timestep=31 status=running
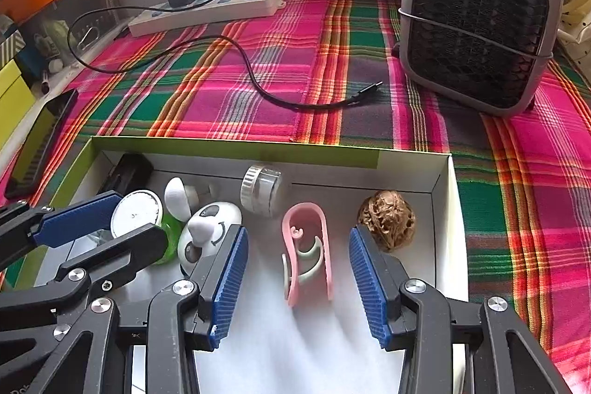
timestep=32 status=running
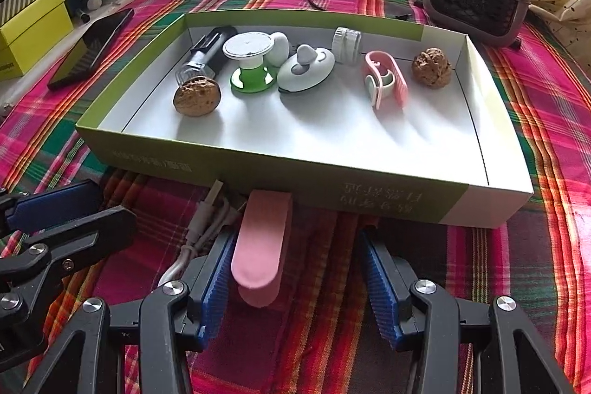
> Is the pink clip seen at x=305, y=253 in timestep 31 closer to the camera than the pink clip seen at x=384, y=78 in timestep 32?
yes
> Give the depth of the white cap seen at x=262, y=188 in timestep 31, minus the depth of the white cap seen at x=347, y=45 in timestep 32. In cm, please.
-4.8 cm
